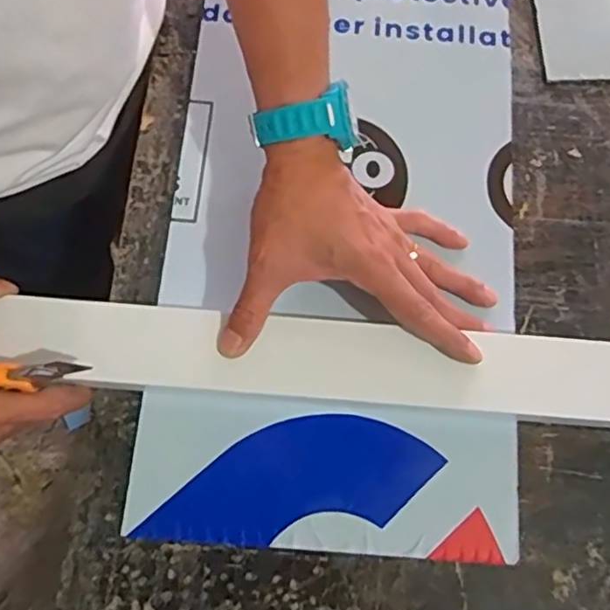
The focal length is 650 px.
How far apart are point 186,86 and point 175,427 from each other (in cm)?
26.0

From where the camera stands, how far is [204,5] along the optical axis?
52.3 centimetres

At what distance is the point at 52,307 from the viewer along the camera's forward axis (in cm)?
41.9

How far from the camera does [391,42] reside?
0.514m

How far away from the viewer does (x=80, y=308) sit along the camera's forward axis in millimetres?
421

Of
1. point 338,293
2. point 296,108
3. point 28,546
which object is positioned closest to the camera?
point 296,108

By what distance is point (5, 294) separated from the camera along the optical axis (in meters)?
0.420

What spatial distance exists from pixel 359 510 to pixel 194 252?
0.207m

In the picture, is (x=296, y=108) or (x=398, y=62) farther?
(x=398, y=62)

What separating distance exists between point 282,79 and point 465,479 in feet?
0.890

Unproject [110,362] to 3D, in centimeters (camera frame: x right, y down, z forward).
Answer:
(-12.1, 3.6, 40.9)

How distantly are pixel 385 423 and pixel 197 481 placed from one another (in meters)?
0.126

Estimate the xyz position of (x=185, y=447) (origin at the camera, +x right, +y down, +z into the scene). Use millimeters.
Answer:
(-77, 92, 420)

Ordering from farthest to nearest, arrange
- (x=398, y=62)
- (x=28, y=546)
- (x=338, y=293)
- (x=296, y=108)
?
(x=28, y=546) > (x=398, y=62) > (x=338, y=293) > (x=296, y=108)

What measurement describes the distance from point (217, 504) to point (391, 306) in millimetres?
165

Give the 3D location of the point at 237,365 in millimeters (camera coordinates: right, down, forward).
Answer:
(-42, 38, 407)

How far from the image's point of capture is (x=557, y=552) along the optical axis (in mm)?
401

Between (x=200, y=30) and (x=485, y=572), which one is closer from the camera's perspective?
(x=485, y=572)

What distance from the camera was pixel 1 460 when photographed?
121.9 cm

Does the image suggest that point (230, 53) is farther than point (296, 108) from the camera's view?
Yes

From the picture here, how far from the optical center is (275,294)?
395 millimetres

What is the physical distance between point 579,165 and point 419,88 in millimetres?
135

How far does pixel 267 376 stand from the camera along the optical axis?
0.408 metres
